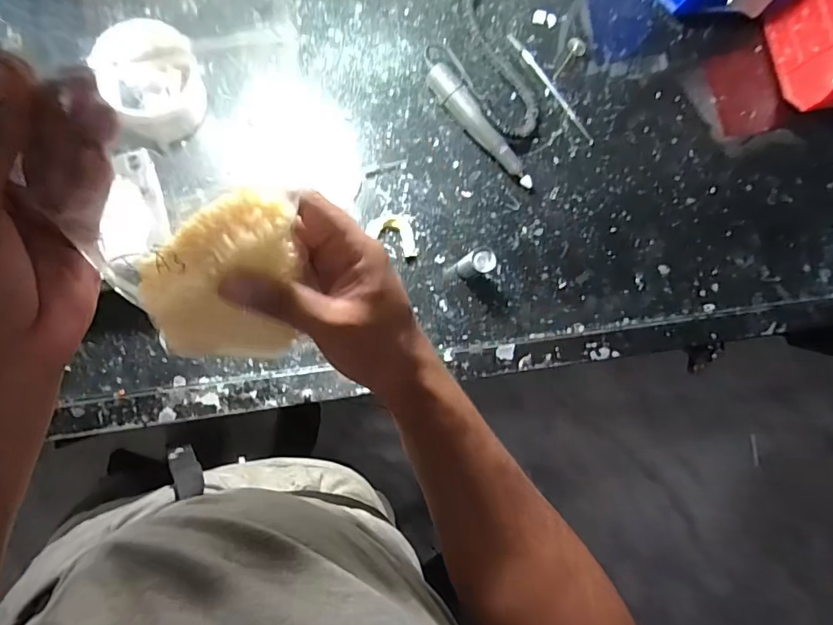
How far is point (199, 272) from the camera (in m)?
0.258
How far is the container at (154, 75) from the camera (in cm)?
49.6
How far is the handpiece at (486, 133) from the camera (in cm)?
55.3
